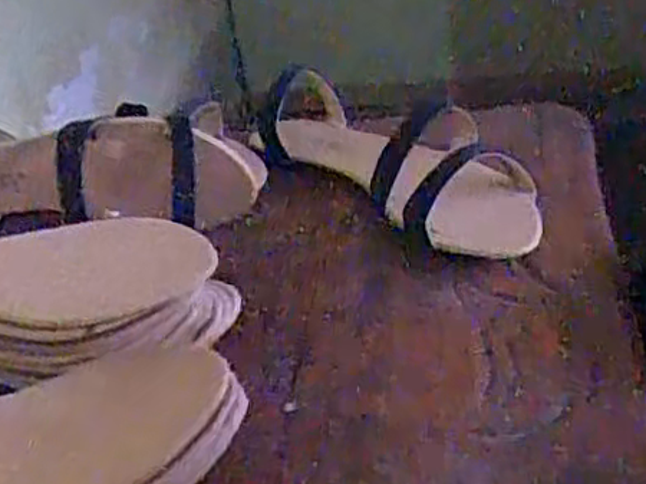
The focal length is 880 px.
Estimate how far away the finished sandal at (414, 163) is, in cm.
54.9
